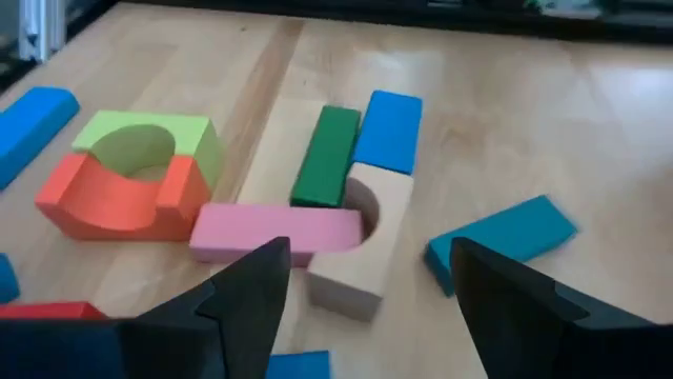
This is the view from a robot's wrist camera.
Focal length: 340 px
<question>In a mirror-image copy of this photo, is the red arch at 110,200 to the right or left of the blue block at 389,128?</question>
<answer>right</answer>
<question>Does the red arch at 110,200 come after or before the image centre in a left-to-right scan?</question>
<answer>before</answer>
